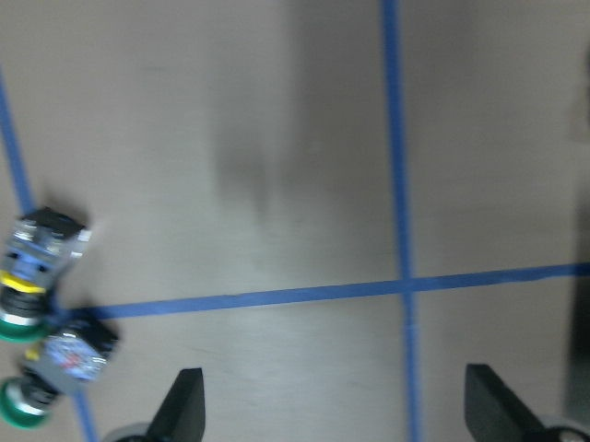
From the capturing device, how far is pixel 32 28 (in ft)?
0.82

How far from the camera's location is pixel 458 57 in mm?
263

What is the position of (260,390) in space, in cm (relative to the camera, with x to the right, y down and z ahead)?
(-2.7, 12.5, 31.6)

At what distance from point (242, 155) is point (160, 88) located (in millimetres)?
63

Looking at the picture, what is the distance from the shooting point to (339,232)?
0.29 m

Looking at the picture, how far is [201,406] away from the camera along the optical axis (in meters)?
0.14

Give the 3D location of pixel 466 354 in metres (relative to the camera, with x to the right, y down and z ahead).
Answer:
(0.124, 0.097, 0.314)

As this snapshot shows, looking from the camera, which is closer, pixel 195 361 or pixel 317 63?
pixel 317 63

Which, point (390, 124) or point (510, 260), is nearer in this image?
point (390, 124)

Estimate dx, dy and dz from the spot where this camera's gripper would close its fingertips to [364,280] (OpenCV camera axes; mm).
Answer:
(34, -17, 137)

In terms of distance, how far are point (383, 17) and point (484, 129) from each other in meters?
0.10

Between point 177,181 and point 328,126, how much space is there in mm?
103

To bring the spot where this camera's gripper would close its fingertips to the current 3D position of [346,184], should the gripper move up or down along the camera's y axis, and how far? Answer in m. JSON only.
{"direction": "up", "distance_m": 0.083}

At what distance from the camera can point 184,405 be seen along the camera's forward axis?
12.3cm

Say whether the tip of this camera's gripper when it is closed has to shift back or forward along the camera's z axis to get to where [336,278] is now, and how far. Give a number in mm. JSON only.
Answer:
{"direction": "forward", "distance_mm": 136}

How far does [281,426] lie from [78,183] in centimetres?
22.7

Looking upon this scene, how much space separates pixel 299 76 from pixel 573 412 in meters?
0.32

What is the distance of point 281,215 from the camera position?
28.4 centimetres

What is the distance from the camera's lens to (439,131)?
0.899ft

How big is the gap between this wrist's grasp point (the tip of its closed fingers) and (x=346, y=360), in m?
0.16

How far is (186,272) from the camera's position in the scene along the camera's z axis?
0.955 ft

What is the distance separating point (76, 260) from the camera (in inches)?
11.27

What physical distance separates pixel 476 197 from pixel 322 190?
0.10 meters

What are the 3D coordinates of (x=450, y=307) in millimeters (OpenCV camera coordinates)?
(109, 60, 304)
